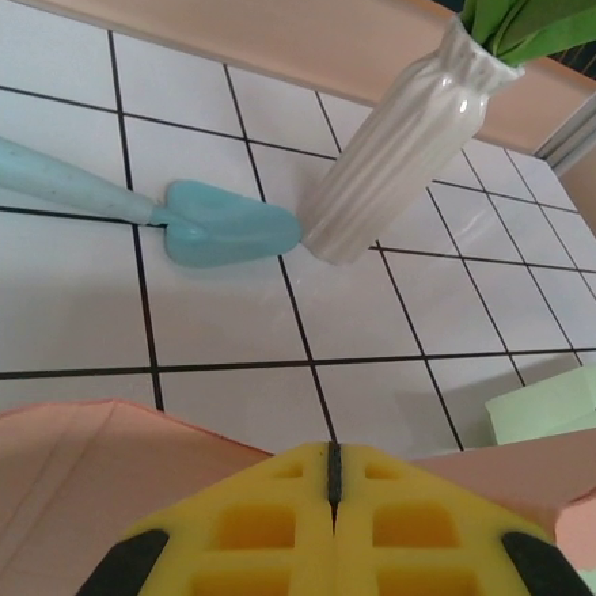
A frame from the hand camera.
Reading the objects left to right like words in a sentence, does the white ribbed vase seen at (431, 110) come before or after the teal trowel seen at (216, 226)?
after
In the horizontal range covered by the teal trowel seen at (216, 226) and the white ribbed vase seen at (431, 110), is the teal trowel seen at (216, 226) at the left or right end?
left
